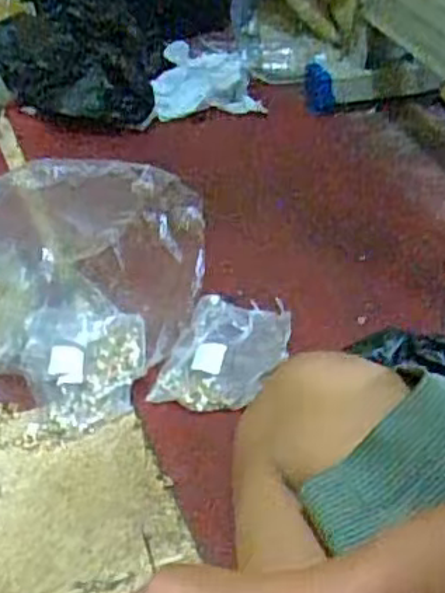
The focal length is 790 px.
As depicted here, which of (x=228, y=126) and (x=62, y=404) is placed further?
(x=228, y=126)

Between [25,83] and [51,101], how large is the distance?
5.7 cm

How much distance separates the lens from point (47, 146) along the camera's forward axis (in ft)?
4.262

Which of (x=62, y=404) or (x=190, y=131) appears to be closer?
(x=62, y=404)

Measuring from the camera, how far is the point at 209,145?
1342 millimetres

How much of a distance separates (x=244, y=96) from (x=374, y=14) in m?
0.235

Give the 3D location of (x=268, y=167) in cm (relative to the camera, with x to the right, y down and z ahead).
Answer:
(8.2, -22.8, 141.7)

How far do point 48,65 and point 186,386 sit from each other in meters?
0.702

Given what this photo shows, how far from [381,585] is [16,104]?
42.28 inches

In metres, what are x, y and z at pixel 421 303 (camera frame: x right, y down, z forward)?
(0.260, 0.010, 1.027)

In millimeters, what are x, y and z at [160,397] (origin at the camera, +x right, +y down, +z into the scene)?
(-59, 97, 742)

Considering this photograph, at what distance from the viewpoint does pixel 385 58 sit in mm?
1231

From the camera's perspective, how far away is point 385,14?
43.94 inches

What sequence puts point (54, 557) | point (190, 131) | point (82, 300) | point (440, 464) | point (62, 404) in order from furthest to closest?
point (190, 131) > point (82, 300) > point (62, 404) > point (54, 557) > point (440, 464)

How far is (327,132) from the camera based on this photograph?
1357 millimetres

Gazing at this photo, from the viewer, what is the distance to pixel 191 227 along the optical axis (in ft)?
2.747

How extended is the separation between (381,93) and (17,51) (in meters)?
0.575

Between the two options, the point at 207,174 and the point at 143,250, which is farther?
the point at 207,174

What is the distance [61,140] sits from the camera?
128.5cm

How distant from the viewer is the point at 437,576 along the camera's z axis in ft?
1.221

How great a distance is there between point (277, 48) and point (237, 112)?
0.453 feet

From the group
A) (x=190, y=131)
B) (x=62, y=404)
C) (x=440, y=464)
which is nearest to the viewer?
(x=440, y=464)

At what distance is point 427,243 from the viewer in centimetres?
102.6
